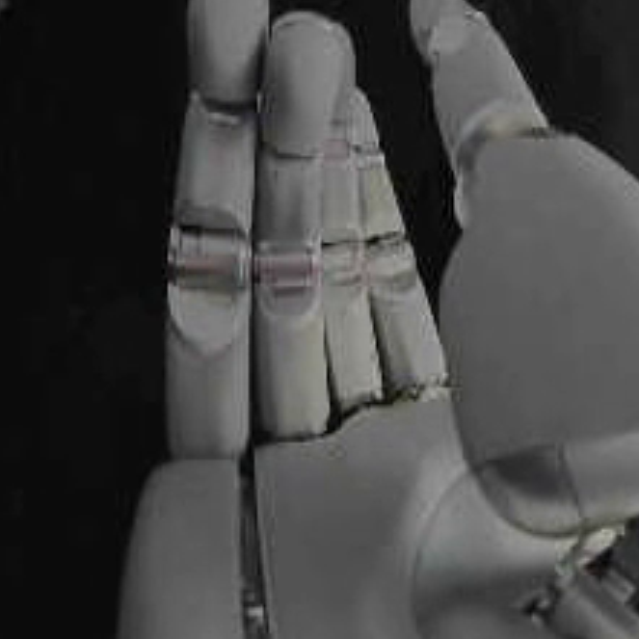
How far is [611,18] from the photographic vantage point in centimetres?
60.3

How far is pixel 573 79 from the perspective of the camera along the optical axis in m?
0.614

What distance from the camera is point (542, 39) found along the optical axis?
1.924 feet

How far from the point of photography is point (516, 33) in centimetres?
57.4

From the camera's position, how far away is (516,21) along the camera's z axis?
0.572 meters
